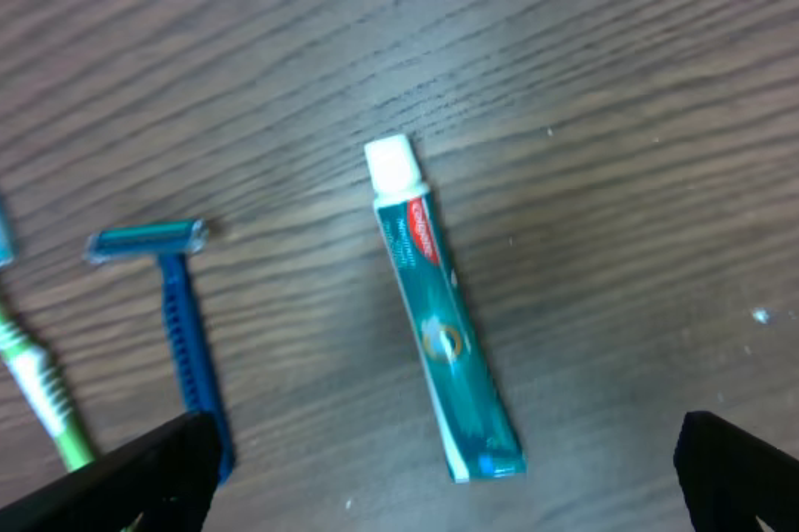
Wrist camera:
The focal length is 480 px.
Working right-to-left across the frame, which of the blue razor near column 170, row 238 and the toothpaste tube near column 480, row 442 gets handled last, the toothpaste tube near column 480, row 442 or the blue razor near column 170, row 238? The blue razor.
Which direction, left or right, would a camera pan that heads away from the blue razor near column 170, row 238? Right.
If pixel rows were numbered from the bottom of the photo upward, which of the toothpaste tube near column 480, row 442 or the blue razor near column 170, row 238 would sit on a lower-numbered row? The toothpaste tube.
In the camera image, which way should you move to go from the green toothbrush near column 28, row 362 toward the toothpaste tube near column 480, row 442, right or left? Right.
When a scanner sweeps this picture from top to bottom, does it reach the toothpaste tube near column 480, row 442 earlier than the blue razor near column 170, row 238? No.
